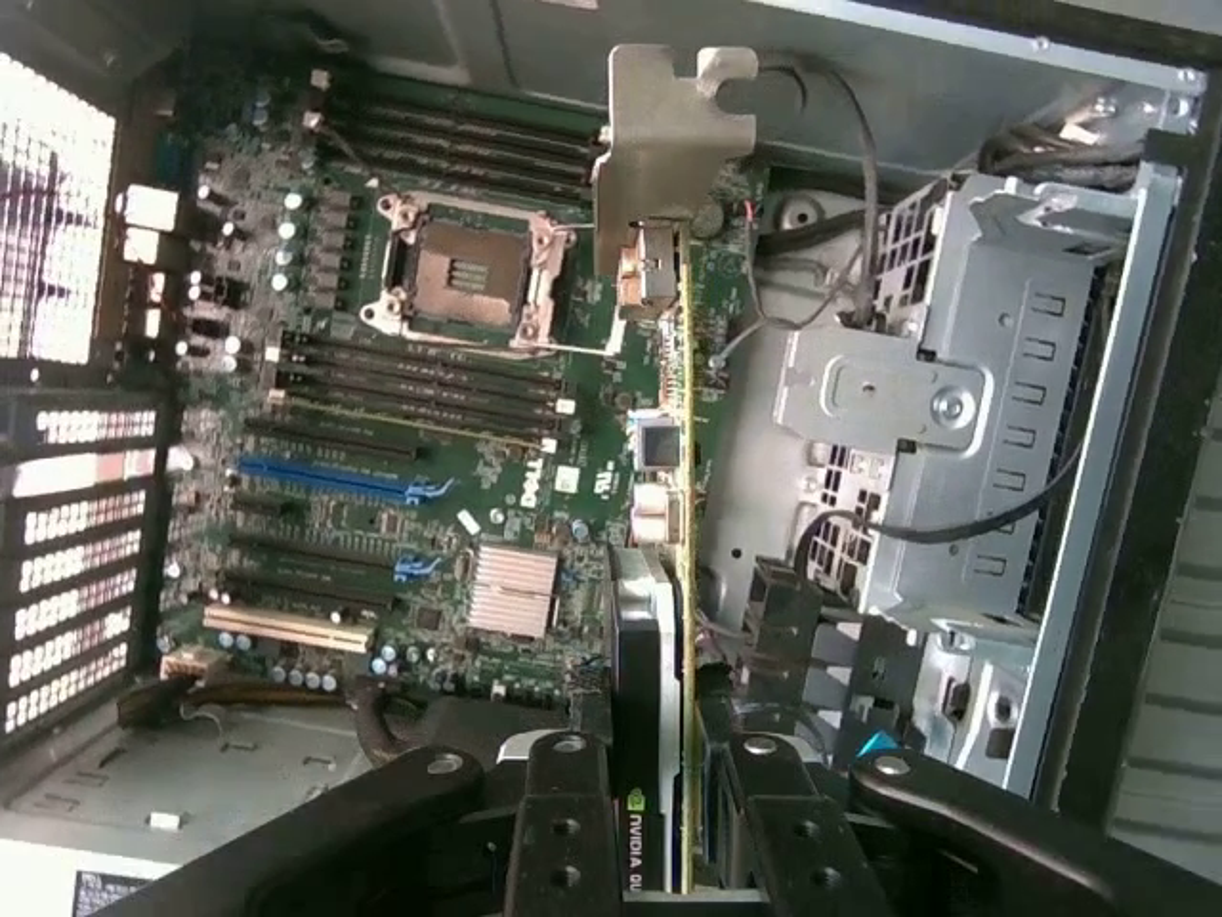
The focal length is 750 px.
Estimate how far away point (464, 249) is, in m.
0.38
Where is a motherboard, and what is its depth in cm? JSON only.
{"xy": [430, 415], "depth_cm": 39.2}
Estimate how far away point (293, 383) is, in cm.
38.4
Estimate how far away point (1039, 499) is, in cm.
28.5
